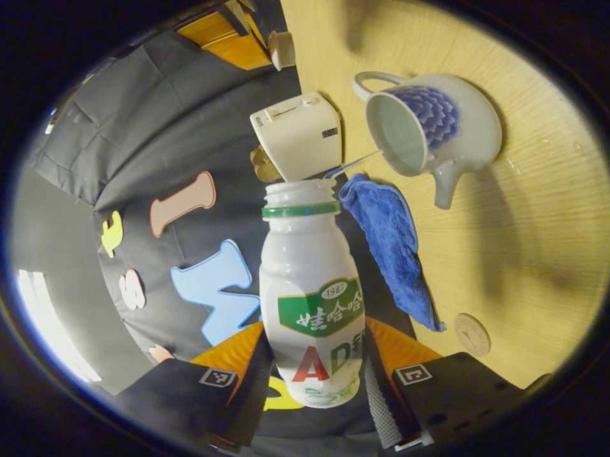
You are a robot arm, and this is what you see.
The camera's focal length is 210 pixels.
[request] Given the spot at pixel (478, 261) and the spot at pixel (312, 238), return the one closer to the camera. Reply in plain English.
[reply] Of the spot at pixel (478, 261) and the spot at pixel (312, 238), the one in front from the camera's view is the spot at pixel (312, 238).
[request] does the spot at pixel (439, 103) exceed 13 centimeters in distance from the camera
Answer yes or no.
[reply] no
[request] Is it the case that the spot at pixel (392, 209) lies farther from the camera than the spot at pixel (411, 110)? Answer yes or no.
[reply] yes
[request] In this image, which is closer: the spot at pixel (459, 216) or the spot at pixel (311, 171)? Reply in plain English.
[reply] Looking at the spot at pixel (459, 216) and the spot at pixel (311, 171), the camera sits closer to the spot at pixel (459, 216).
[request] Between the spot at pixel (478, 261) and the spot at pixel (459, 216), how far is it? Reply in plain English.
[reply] As the crow flies, the spot at pixel (459, 216) to the spot at pixel (478, 261) is 6.2 centimeters.
